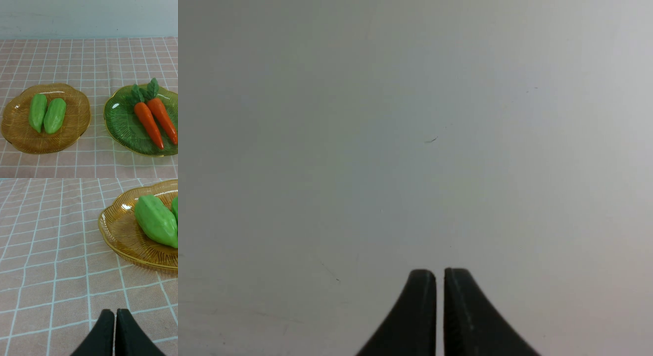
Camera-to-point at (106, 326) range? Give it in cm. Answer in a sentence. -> It's about 9.4cm away.
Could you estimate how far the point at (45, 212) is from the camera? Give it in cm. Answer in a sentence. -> I'd say 47.7cm.
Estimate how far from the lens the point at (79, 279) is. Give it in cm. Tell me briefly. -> Estimated at 30.7cm.
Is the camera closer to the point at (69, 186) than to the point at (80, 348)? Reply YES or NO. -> NO.
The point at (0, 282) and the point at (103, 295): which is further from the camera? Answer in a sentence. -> My answer is the point at (0, 282).
